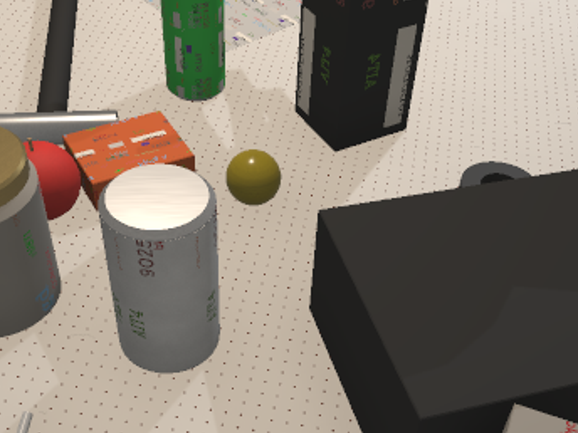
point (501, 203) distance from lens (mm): 530
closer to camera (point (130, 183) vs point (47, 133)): point (130, 183)
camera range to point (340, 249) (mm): 491
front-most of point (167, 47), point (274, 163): point (274, 163)
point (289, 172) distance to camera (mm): 694
